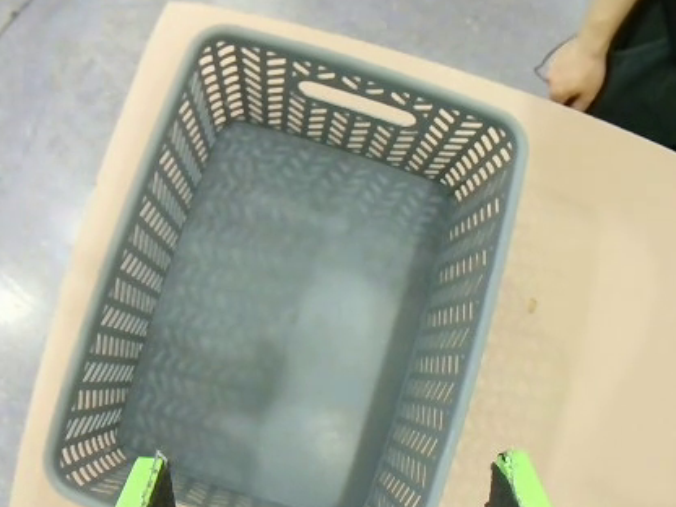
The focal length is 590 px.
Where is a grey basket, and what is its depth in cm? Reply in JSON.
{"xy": [293, 306], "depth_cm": 45.2}
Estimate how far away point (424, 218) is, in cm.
46.6
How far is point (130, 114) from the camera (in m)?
0.468
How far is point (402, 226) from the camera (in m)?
0.464
